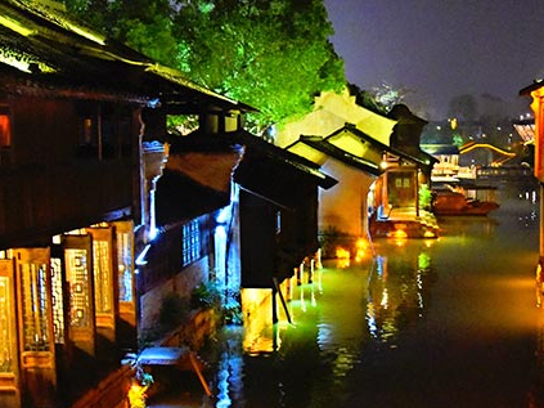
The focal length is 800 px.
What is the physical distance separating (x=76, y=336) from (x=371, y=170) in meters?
30.0

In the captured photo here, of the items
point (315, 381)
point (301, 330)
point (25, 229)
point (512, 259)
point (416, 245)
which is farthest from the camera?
point (416, 245)

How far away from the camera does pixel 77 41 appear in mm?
24209

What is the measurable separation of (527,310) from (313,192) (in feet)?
36.2

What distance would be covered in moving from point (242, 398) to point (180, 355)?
6.73ft

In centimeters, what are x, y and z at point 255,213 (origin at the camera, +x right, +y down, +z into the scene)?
(-60, 34, 3076)

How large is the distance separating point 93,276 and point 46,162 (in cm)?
372

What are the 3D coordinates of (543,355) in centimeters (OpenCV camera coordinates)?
(877, 492, 2508)

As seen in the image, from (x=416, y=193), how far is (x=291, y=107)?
15603 mm

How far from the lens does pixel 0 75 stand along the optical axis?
12.6m

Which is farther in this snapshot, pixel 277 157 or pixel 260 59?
pixel 260 59

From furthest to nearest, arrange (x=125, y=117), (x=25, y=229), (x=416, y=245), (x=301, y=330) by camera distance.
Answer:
(x=416, y=245) > (x=301, y=330) > (x=125, y=117) > (x=25, y=229)

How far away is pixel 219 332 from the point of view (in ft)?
95.1

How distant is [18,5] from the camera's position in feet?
81.0

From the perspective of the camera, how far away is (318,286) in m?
38.3

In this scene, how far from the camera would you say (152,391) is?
73.2 feet

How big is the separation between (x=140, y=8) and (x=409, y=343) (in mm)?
28550

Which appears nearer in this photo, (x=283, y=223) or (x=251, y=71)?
(x=283, y=223)

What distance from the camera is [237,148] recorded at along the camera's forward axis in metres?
28.8

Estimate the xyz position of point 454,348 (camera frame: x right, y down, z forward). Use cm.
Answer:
(617, 488, 2654)

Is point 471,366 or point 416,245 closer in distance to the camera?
point 471,366

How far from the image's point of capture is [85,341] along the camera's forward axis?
19.2 metres

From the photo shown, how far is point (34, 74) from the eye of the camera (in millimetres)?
13901
